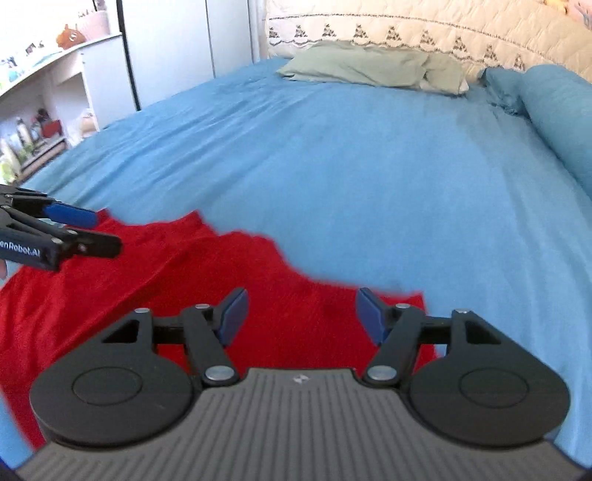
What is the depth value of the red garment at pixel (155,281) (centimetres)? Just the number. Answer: 22.7
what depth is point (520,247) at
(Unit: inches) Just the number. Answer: 9.8
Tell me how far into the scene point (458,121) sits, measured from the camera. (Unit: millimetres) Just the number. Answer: 572
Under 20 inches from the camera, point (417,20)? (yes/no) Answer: No
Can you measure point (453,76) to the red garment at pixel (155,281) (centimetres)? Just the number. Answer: 103.2
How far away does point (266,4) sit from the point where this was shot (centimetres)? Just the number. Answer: 102.7
